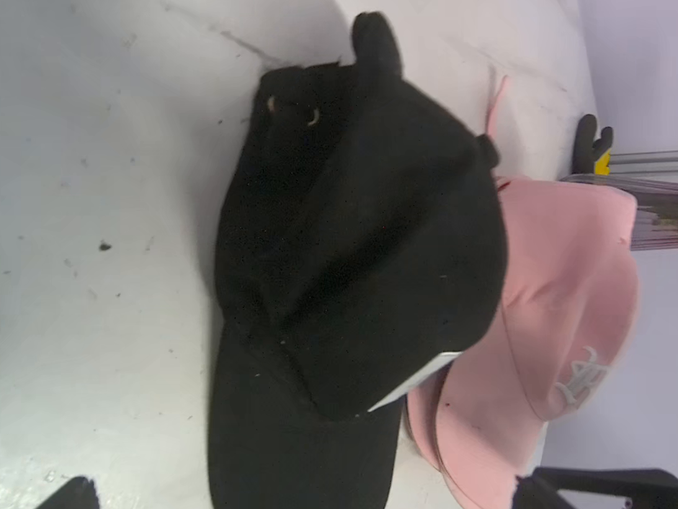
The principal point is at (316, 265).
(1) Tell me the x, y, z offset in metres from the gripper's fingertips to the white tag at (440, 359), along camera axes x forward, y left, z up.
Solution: [0.085, -0.056, 0.013]
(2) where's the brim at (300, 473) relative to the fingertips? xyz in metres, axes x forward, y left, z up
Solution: [0.132, 0.006, -0.055]
